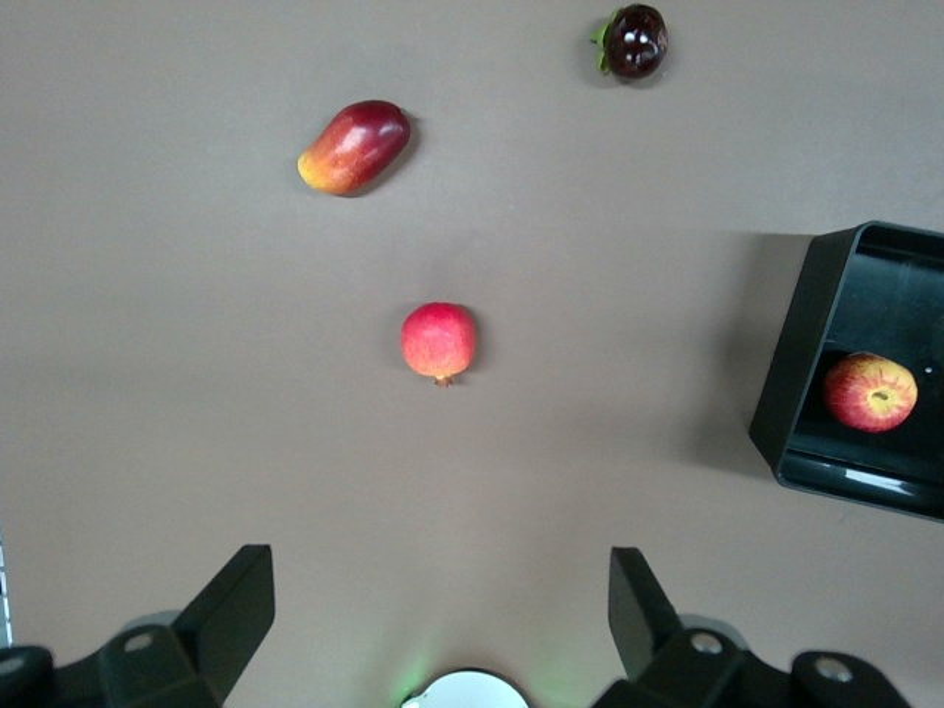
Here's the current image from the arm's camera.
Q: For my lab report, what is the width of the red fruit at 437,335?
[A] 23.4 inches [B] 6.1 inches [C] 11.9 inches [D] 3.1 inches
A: [D]
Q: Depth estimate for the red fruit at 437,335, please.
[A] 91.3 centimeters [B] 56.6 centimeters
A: [B]
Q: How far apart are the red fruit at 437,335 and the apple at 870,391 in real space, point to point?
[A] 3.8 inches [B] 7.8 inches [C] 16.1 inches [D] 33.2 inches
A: [C]
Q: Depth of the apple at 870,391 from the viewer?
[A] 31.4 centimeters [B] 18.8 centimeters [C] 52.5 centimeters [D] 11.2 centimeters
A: [C]
